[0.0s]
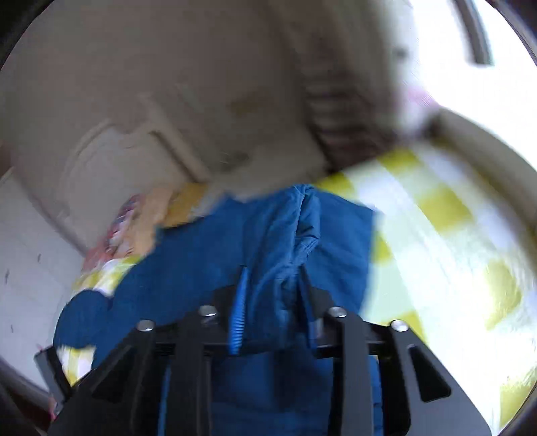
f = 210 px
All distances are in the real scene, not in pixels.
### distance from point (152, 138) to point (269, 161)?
About 63.3 cm, straight-line.

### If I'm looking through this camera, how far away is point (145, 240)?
Roughly 79.6 cm from the viewpoint.

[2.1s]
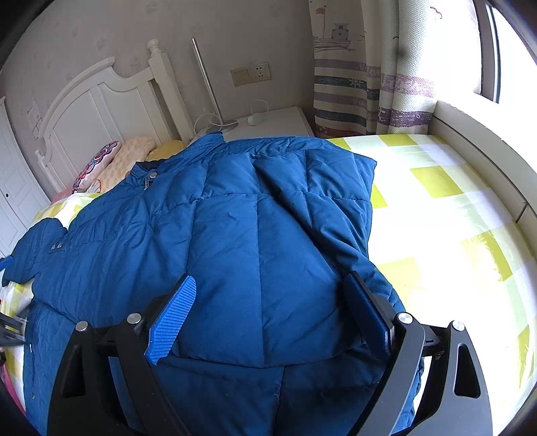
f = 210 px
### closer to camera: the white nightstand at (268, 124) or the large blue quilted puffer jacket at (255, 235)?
The large blue quilted puffer jacket, I think.

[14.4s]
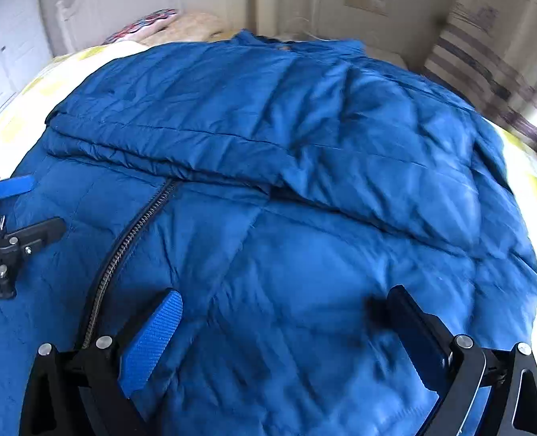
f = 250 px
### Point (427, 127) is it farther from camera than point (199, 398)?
Yes.

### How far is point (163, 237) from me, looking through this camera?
Somewhere near 12.4 cm.

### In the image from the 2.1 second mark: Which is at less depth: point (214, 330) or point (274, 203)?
Looks like point (214, 330).

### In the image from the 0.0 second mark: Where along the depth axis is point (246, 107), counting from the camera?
It's 83.5 cm away.

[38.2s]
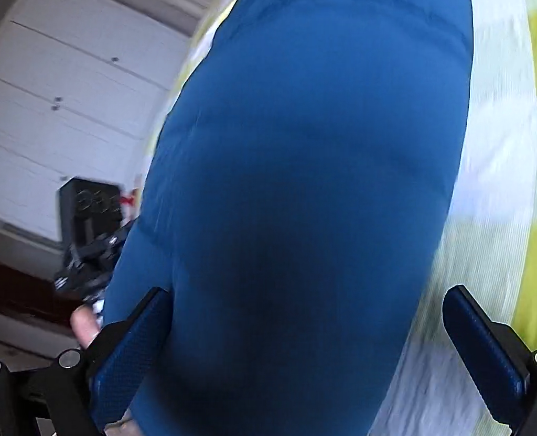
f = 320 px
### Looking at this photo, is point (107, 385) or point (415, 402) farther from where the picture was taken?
Point (415, 402), by depth.

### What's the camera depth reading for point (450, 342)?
Roughly 11.1 cm from the viewpoint.

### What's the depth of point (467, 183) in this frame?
Somewhere near 12.4 cm.

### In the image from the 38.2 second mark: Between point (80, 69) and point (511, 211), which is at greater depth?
Point (80, 69), it's more distant.

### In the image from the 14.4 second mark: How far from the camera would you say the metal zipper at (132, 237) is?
About 12.3 cm from the camera.

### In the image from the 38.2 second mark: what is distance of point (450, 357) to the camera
Around 10.9 cm.

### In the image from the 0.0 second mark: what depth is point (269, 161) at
76.4 cm from the camera.

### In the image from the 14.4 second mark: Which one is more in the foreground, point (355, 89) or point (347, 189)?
Point (347, 189).

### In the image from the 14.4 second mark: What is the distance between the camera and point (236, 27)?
I'd estimate 82.2 cm.

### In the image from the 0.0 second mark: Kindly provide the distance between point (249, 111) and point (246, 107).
Roughly 2.3 cm.

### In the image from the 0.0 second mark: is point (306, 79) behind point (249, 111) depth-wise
No.

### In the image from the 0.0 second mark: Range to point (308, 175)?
Looks like 63.7 cm.

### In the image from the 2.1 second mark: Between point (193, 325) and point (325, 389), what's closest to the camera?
Pretty sure it's point (325, 389).

